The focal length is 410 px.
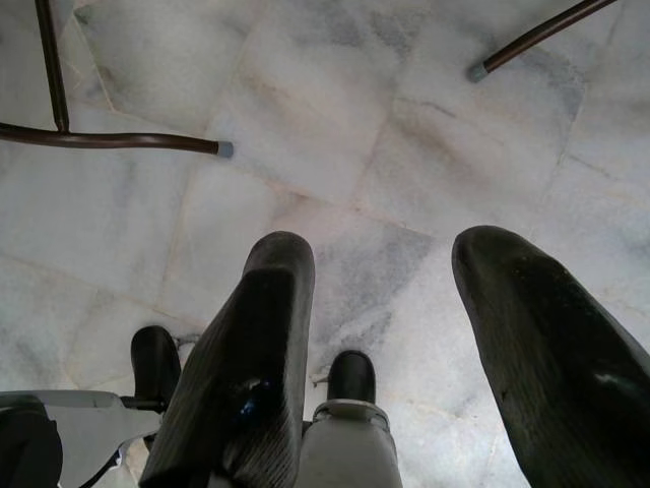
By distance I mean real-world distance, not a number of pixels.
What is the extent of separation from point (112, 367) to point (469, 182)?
64.5cm

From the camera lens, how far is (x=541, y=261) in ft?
0.247

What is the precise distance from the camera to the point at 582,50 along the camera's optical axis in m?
0.658

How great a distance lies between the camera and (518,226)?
0.638 meters

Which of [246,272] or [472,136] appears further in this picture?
[472,136]

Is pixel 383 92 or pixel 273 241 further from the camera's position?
pixel 383 92

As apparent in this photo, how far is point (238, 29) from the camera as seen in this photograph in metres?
0.705

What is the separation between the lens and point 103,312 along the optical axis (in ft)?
2.187

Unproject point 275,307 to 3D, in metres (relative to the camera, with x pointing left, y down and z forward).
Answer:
(0.008, 0.011, 0.069)

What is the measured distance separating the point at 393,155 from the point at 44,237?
23.71 inches

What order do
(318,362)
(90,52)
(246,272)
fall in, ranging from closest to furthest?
1. (246,272)
2. (318,362)
3. (90,52)

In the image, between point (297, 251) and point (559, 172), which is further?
point (559, 172)

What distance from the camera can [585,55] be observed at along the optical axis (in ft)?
2.156

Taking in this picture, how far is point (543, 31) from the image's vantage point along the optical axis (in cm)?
58.8

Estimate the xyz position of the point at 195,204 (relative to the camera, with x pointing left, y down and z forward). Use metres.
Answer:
(0.213, -0.057, 0.678)

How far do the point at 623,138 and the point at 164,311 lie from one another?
78.2 centimetres

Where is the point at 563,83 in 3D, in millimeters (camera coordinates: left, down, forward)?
(-386, -250, 656)

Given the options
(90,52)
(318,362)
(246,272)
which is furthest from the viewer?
(90,52)

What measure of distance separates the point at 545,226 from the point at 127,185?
685 mm

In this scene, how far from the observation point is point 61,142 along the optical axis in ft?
1.814

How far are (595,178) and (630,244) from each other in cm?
11.4

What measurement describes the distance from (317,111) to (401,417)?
1.649 ft

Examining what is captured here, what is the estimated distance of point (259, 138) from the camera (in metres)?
0.682
